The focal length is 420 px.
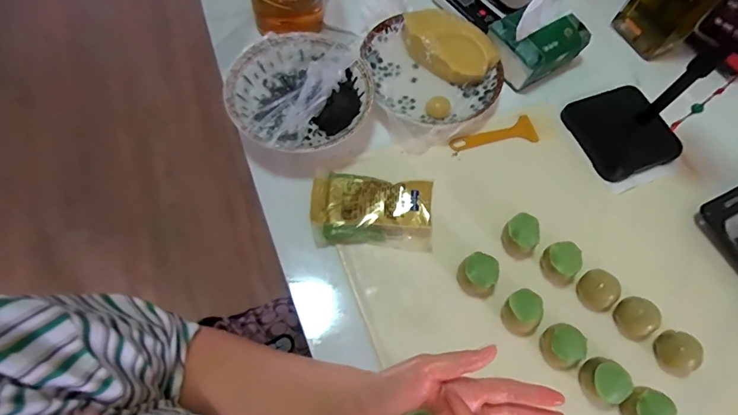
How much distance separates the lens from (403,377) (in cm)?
32.2

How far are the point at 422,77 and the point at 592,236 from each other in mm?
298

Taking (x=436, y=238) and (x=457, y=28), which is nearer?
(x=436, y=238)

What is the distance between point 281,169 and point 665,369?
476mm

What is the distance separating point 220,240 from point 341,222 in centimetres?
98.7

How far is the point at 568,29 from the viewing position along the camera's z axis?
0.560 m

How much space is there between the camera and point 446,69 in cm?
54.2

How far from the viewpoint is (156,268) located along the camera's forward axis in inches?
52.47

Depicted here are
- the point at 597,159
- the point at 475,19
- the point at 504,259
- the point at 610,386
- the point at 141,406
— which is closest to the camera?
the point at 141,406

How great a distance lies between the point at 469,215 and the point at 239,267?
0.996 m

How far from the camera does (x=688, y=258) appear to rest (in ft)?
1.619

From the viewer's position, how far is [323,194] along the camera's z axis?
48.6 cm

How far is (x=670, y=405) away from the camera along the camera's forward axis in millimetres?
394

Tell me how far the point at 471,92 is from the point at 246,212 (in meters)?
0.958

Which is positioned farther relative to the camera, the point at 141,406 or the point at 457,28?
the point at 457,28

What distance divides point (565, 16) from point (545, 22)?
0.034 metres

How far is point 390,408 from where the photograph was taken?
0.318 meters

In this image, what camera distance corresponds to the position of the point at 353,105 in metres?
0.497

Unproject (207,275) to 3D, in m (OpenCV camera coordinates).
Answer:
(-0.516, 0.219, 1.333)

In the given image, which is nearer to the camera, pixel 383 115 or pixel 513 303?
pixel 513 303

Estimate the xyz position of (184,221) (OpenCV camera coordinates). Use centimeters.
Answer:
(-60.4, 4.6, 136.0)

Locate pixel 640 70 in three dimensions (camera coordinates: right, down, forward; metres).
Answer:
(0.392, -0.198, 0.601)

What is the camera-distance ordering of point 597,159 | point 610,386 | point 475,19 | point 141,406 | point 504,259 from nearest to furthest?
point 141,406, point 610,386, point 504,259, point 597,159, point 475,19
